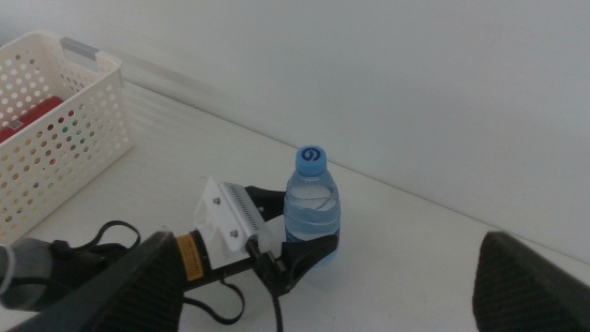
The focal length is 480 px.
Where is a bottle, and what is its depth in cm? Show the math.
Position in the image: (311, 198)
Opposite edges: (286, 193), (337, 193)
Size in the image = 337 - 286 = 51 px
Real size ≈ 5.4 cm
Distance = focal length · real size / size in the image = 480 · 5.4 / 51 = 50.8 cm
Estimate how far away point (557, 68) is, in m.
0.455
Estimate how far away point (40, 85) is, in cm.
74.5
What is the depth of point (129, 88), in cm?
83.2
